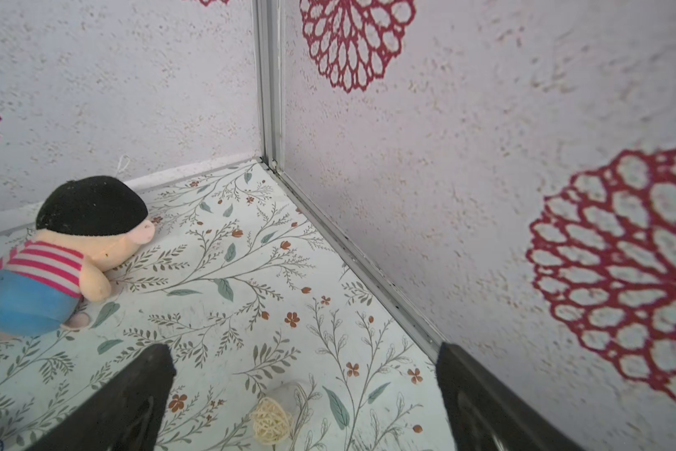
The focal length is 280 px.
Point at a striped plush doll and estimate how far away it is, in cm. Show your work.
Position in the image: (94, 226)
Endpoints: (33, 236), (105, 298)
Span in the image = √((105 - 33)² + (298 - 236)²) = 95 px
Actual span ≈ 9.4 cm
Depth = focal length · actual span / span in the image = 280 · 9.4 / 95 = 27.7 cm
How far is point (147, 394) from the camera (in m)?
0.083
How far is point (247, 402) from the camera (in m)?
0.254
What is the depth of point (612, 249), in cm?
19.9
